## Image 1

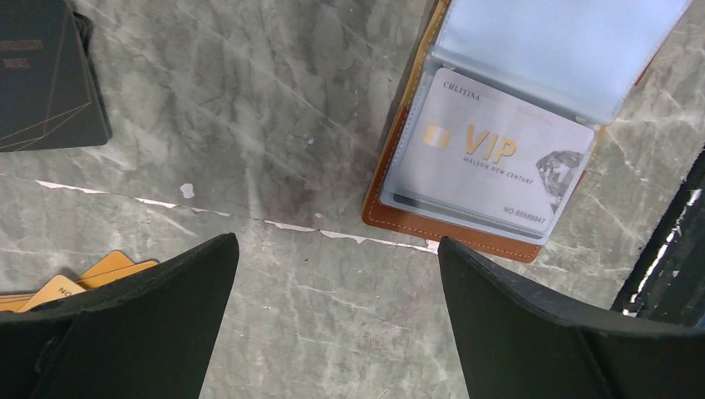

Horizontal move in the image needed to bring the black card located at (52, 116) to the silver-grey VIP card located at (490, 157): right.
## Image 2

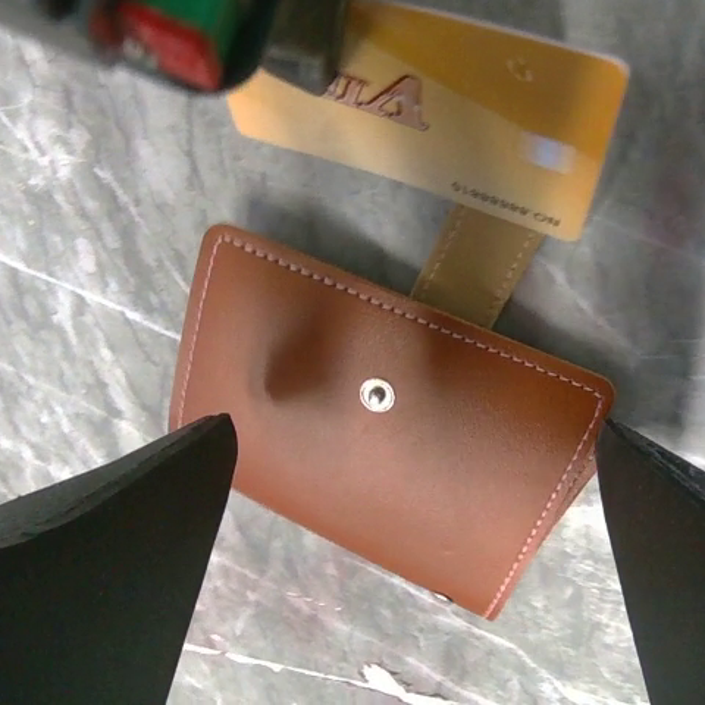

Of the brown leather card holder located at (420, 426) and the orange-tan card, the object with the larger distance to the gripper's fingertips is the orange-tan card.
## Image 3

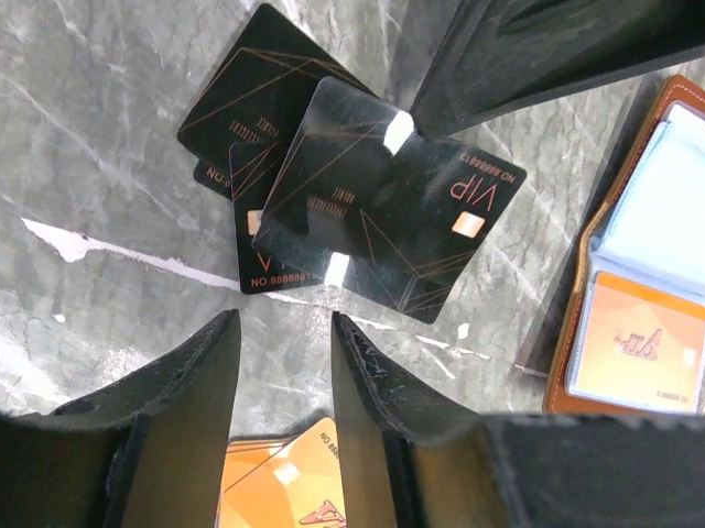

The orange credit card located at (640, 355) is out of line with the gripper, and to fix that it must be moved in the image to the left.
